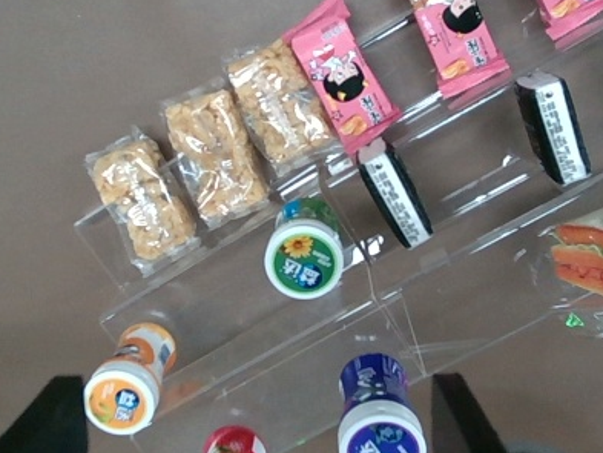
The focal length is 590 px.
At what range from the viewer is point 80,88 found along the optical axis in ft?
1.82

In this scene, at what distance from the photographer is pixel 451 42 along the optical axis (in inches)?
18.27

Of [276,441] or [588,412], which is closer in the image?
[276,441]

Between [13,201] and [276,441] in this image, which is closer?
[276,441]

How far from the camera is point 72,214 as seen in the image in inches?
23.36

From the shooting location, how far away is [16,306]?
0.63 m

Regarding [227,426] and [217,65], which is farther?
[217,65]

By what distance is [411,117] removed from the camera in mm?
547

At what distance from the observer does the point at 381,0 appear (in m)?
0.52

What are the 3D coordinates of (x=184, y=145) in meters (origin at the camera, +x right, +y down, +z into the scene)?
(-0.104, -0.073, 0.524)

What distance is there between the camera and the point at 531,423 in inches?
24.93

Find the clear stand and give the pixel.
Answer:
(418, 271)

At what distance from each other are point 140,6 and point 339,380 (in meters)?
0.37

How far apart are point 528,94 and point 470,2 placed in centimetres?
10.1

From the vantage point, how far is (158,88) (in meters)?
0.55

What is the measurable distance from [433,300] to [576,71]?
256 millimetres

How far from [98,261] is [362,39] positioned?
34.3 cm

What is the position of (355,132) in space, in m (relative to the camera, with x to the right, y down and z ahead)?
(0.045, -0.079, 0.495)
